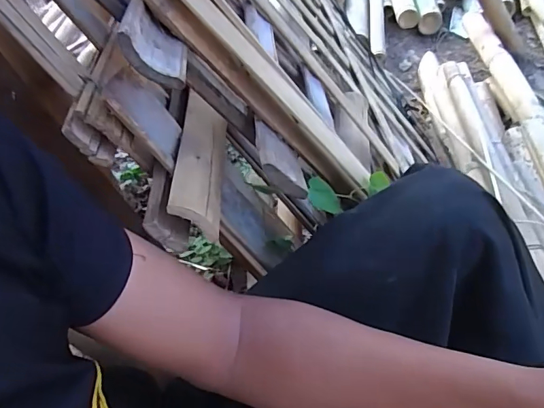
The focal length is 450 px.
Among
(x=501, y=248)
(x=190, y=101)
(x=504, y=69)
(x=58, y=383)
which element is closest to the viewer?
(x=58, y=383)

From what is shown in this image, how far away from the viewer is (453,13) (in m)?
1.74

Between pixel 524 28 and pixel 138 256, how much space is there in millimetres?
1832

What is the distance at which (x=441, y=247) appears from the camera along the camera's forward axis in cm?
32.6

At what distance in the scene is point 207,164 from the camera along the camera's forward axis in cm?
39.0

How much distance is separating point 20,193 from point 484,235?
0.30 metres

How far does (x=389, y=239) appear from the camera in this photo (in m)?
0.35

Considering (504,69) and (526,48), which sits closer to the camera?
(504,69)

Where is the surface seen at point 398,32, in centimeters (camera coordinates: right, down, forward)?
(49.6, -67.0, 174.7)

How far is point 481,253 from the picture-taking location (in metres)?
0.32

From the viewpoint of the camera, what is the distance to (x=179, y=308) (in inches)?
12.13

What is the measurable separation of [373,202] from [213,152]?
5.75 inches

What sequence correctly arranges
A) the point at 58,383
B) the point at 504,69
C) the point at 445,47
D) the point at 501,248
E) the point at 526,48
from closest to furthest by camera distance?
the point at 58,383 → the point at 501,248 → the point at 504,69 → the point at 526,48 → the point at 445,47

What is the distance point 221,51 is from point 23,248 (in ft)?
0.70

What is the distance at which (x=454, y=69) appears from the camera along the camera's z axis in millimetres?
1157

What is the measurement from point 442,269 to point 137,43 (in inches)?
10.17

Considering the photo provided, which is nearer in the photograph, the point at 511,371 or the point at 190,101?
the point at 511,371

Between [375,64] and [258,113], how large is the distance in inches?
35.72

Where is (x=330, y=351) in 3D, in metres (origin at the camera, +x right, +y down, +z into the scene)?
(0.039, 0.099, 0.303)

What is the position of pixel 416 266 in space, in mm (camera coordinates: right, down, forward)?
(106, 46, 328)

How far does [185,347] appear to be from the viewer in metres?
0.31

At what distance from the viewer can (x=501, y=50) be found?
1370mm

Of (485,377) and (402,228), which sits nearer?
(485,377)
